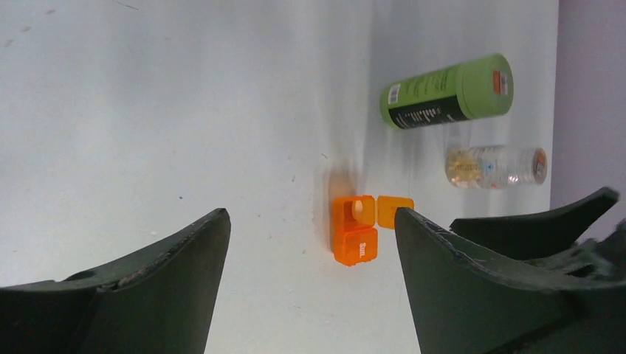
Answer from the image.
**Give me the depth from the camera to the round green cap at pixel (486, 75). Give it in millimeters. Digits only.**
241

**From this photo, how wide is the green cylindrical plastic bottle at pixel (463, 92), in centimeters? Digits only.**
4.6

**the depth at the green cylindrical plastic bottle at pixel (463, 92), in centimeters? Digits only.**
25.2

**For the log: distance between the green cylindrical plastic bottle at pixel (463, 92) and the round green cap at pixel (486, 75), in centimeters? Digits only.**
1.9

